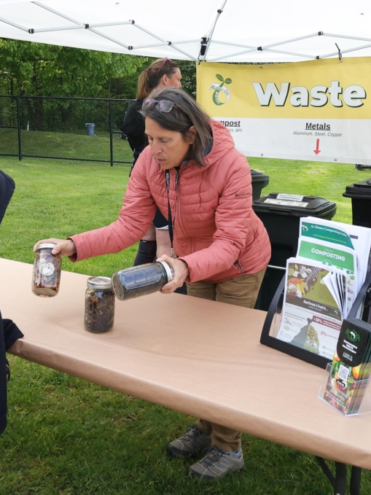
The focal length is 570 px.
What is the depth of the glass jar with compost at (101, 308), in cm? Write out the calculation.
Edge pixels: (100, 276), (99, 333)
Real size: about 21.3 cm
Size in the image = sqrt((100 - 99)^2 + (333 - 276)^2) = 57 px
Depth = focal length * real size / size in the image = 570 * 21.3 / 57 = 213.0 cm
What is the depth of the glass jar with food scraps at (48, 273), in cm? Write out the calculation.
Edge pixels: (50, 243), (44, 296)
Real size: about 19.8 cm
Size in the image = sqrt((50 - 44)^2 + (296 - 243)^2) = 53 px
Depth = focal length * real size / size in the image = 570 * 19.8 / 53 = 212.9 cm
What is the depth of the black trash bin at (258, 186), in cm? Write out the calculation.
Edge pixels: (253, 169), (254, 201)
Real size: about 24.7 cm
Size in the image = sqrt((254 - 253)^2 + (201 - 169)^2) = 32 px
Depth = focal length * real size / size in the image = 570 * 24.7 / 32 = 440.0 cm
